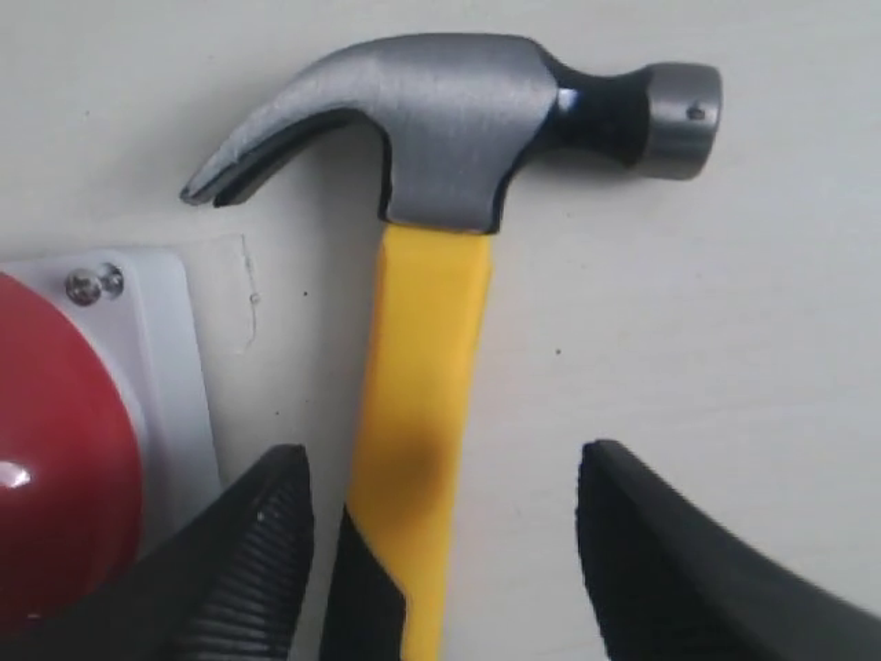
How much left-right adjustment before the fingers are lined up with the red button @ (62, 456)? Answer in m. 0.071 metres to the left
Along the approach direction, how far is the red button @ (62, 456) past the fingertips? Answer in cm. 0.9 centimetres
